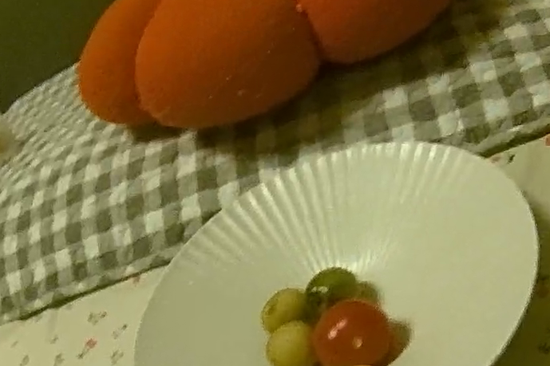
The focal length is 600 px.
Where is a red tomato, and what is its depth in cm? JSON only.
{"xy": [351, 336], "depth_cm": 26.0}
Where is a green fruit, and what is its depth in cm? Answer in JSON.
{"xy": [284, 308], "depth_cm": 29.8}
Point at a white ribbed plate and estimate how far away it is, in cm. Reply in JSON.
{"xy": [431, 225], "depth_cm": 30.8}
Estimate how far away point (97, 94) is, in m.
0.405
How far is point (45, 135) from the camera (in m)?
0.587
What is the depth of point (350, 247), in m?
0.335
